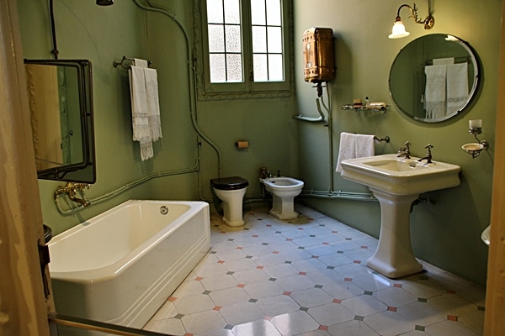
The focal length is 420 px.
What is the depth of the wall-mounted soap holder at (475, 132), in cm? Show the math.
Edge pixels: (475, 119), (475, 158)
Physical size ~ 26.0 cm
Size in the image = 158 - 119 = 39 px
Depth = focal length * physical size / size in the image = 420 * 26.0 / 39 = 280.0 cm
